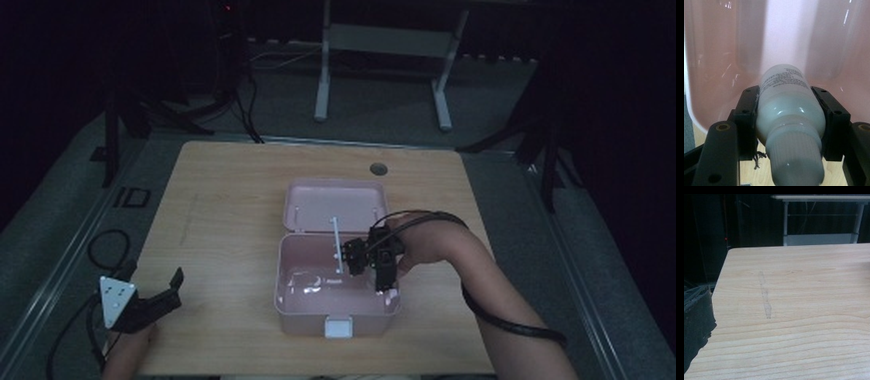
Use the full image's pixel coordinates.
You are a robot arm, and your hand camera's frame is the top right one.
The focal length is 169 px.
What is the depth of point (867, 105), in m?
0.175
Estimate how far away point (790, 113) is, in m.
0.074
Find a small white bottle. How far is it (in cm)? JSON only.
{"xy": [789, 112], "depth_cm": 7.4}
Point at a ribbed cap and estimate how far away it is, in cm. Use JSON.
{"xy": [795, 163], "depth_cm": 5.7}
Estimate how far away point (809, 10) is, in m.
0.194
